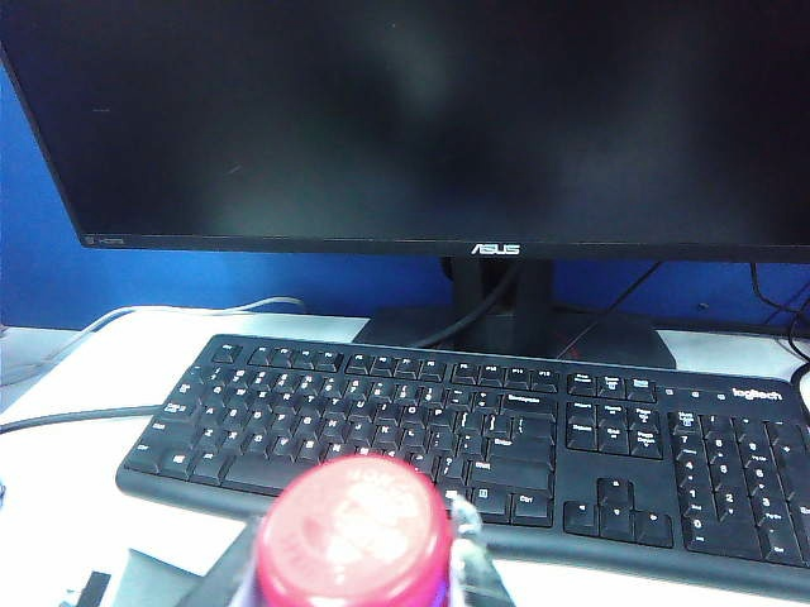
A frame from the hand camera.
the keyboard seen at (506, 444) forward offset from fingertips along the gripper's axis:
20.8 centimeters
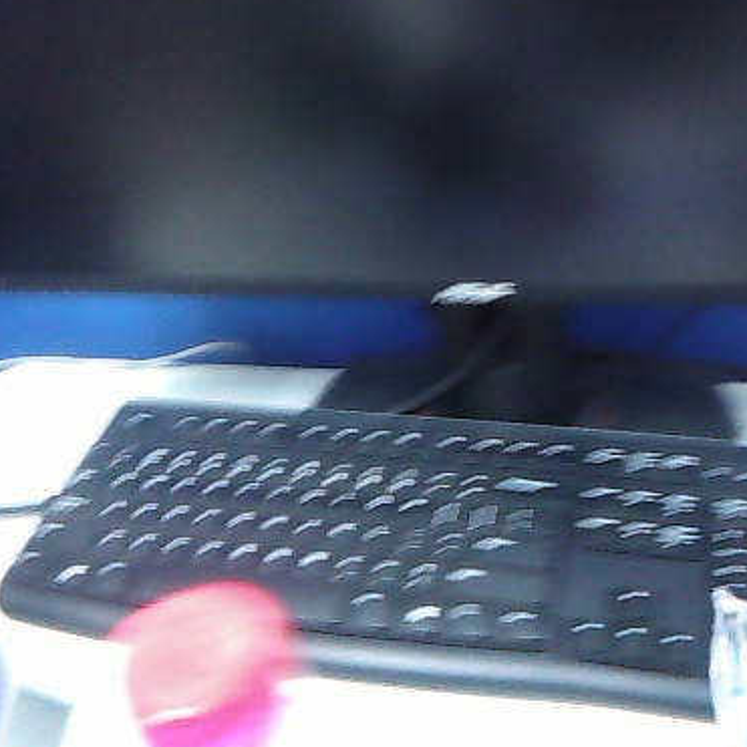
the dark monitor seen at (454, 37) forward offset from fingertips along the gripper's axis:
32.2 centimeters
